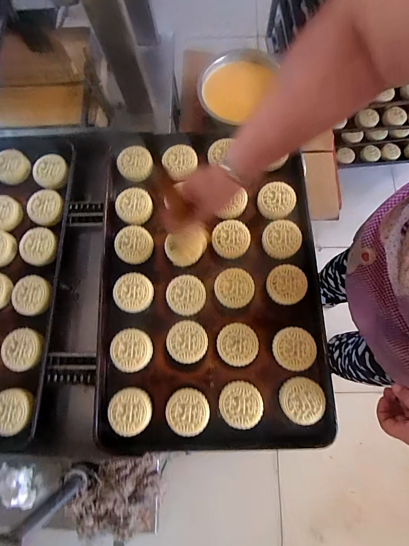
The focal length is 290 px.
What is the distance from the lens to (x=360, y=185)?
4.271 ft

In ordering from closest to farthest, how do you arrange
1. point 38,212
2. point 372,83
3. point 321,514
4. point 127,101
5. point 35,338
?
point 372,83 → point 35,338 → point 38,212 → point 127,101 → point 321,514

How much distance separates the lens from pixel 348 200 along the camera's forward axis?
4.344 feet

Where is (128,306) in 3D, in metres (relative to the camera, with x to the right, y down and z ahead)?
(-0.140, 0.063, 0.530)

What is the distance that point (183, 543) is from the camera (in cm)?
108.6

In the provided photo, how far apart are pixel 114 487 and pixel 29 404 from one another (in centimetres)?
20.1

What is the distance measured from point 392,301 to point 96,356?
22.34 inches

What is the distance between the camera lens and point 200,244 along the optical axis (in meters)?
0.538

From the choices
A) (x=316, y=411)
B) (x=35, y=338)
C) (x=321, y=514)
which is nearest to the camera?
(x=316, y=411)

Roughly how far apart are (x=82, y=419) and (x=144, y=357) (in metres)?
0.185

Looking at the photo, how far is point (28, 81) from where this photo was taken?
1.998 ft

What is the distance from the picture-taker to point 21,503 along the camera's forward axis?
0.486 m

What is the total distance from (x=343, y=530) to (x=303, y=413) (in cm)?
97.5

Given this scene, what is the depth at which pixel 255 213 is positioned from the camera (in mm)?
566

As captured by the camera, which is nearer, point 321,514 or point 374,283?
point 374,283

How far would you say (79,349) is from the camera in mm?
588

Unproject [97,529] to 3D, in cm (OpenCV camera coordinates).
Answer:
(-17.2, 41.0, 45.7)

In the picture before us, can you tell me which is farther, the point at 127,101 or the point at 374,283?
the point at 127,101

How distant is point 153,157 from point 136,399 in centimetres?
47.1

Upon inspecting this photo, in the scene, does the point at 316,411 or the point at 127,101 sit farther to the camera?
the point at 127,101

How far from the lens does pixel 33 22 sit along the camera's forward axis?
0.534 m

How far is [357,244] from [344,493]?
1.032 meters

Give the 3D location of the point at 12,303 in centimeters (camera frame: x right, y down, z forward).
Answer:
(-36.7, 5.8, 54.6)
